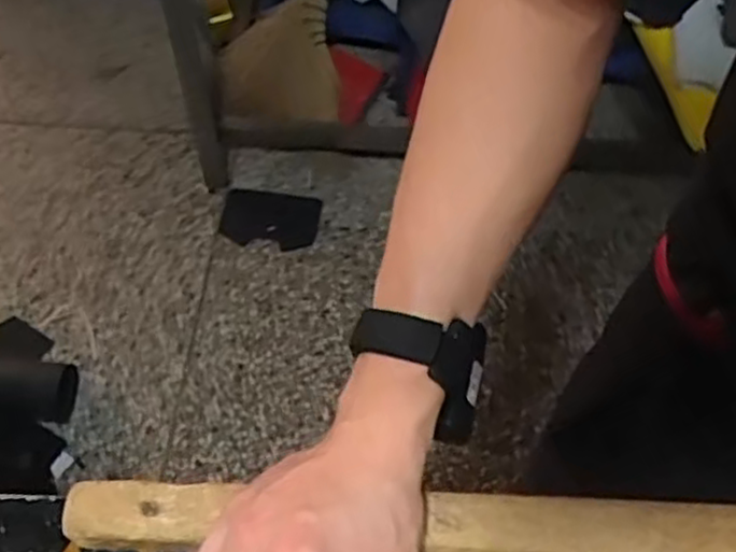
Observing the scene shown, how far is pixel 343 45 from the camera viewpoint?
5.964ft

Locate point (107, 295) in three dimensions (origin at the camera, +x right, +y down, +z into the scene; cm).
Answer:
(-54.1, 4.0, 160.3)

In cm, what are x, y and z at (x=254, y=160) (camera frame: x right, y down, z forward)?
(-26.0, -25.9, 179.2)

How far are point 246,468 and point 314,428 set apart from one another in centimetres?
14.8

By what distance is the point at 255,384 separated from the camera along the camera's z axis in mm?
1514

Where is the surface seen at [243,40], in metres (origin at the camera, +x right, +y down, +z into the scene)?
(-0.278, -0.520, 1.761)

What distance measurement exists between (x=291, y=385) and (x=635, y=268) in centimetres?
82.7

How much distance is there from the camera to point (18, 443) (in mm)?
1345

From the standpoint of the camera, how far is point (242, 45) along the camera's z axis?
5.731 ft

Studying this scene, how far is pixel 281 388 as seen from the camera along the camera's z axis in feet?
4.96

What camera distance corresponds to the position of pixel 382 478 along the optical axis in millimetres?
399

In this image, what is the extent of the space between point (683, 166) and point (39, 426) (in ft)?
4.66

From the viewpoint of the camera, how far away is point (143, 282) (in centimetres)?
163.2

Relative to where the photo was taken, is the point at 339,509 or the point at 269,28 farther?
the point at 269,28

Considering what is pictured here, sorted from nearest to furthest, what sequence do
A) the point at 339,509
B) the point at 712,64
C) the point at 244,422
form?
the point at 339,509 < the point at 244,422 < the point at 712,64

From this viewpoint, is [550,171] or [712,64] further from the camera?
[712,64]

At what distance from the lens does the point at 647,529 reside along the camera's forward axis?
43.3 cm

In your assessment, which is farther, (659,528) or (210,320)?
(210,320)

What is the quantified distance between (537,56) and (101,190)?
1.49m

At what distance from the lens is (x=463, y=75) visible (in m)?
0.42

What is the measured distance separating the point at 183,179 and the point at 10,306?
0.46m

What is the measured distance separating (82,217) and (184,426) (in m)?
0.54

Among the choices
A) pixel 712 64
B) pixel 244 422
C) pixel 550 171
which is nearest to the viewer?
pixel 550 171
